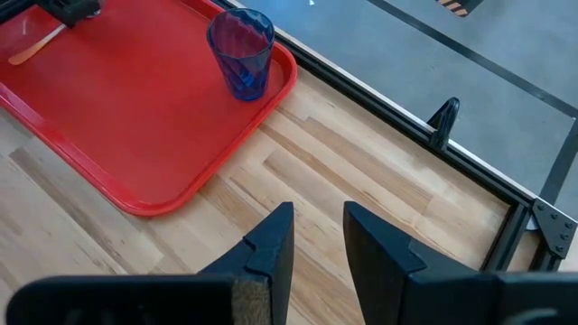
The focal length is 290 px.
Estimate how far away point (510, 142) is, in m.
1.477
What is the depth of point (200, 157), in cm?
43.9
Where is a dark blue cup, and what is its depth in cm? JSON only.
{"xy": [239, 32], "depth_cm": 42.8}
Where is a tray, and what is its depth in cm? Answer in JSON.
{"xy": [119, 95], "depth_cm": 47.2}
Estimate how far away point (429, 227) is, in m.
0.420
